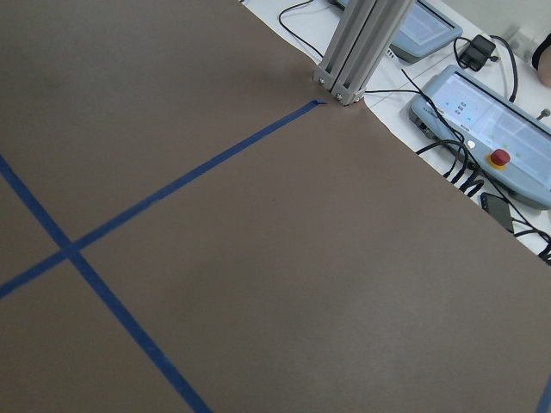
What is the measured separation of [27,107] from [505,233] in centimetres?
55.8

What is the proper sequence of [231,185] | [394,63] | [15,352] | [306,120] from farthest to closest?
[394,63]
[306,120]
[231,185]
[15,352]

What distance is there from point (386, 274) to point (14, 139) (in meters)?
0.390

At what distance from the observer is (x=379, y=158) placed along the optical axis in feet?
1.641

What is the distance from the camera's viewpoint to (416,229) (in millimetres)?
455

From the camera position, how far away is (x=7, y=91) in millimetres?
406

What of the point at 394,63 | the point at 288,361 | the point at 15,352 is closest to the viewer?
the point at 15,352

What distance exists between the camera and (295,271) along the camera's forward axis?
0.384 meters

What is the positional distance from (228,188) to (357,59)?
0.746 feet

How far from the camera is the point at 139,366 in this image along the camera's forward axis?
0.304 m

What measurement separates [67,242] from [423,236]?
1.190 ft

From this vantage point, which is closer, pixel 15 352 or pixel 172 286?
pixel 15 352

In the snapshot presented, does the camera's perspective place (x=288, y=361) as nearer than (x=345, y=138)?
Yes

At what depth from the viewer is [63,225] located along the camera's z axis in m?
0.347

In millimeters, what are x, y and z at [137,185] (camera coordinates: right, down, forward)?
(-136, -19, 388)

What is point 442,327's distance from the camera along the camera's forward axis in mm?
395

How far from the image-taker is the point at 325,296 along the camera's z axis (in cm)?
37.8

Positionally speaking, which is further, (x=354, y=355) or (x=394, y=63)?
(x=394, y=63)

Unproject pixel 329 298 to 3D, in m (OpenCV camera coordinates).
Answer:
(0.050, 0.089, 0.379)

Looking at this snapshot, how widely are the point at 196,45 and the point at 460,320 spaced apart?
0.455m

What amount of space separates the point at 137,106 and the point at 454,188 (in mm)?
397

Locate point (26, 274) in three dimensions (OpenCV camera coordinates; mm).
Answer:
(-200, 55, 318)

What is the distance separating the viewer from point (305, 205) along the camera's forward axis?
0.430 meters
